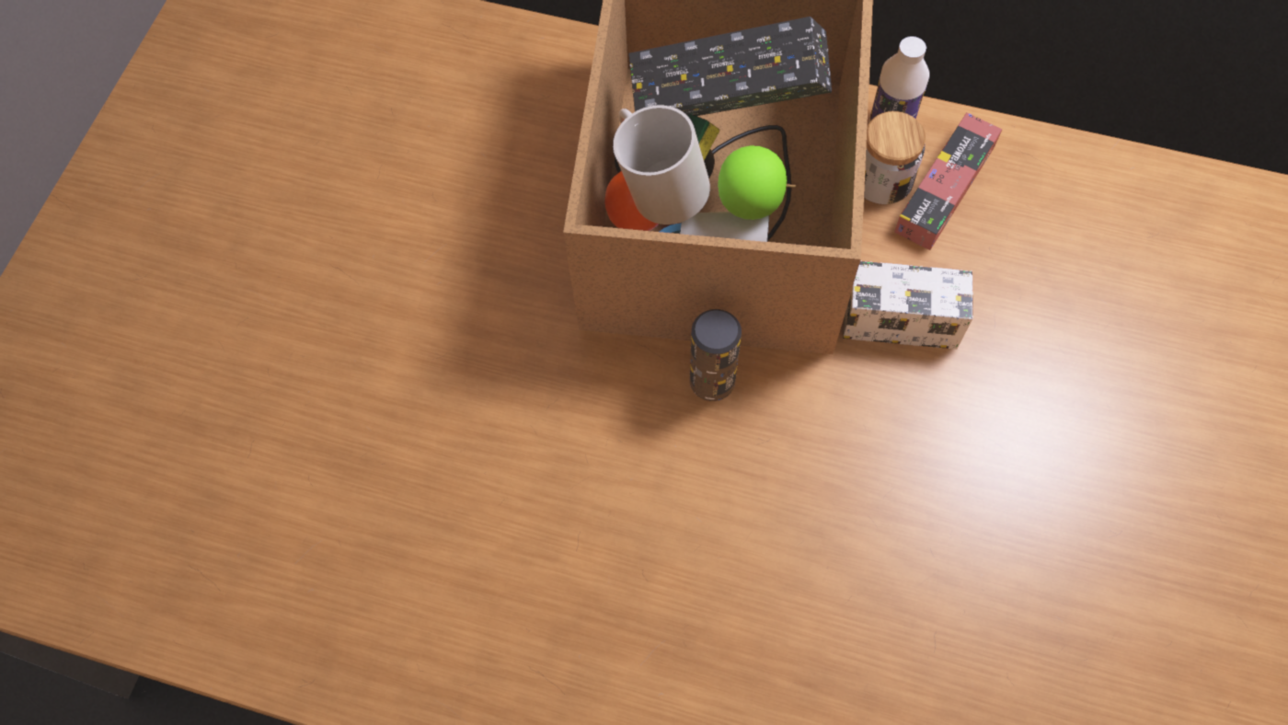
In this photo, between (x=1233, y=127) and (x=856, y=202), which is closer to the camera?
(x=856, y=202)

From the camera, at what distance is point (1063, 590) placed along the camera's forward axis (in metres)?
1.224

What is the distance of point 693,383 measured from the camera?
1.306 meters

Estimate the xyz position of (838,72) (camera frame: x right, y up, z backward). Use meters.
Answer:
(0.251, 0.374, -1.485)

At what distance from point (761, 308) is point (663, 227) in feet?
0.709

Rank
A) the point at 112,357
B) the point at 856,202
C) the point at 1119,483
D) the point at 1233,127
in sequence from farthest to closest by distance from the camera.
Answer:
1. the point at 1233,127
2. the point at 112,357
3. the point at 1119,483
4. the point at 856,202

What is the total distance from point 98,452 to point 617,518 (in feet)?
1.963

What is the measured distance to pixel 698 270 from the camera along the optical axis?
1.206 metres

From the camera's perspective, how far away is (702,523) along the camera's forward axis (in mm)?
1263

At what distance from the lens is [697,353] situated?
1226mm

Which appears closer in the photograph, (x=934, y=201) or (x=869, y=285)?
(x=869, y=285)

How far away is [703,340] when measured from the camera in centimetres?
120.8

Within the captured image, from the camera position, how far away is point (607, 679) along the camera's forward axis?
3.918 feet

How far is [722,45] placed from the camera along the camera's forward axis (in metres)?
1.244

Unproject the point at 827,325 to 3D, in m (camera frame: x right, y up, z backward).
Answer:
(0.204, 0.041, -1.282)

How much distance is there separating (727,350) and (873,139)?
0.345 m

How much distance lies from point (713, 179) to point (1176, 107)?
0.813 meters
